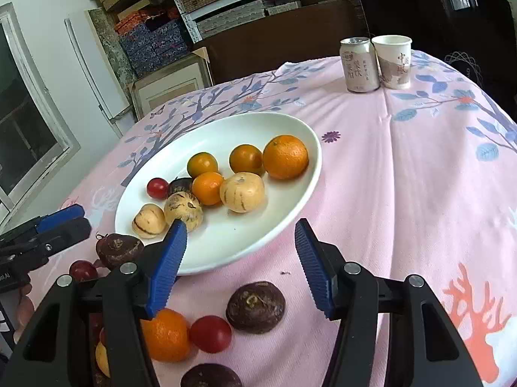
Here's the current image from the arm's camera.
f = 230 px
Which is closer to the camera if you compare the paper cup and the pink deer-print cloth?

The pink deer-print cloth.

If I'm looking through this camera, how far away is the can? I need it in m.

0.310 metres.

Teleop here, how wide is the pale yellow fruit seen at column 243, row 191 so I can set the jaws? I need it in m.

0.042 metres.

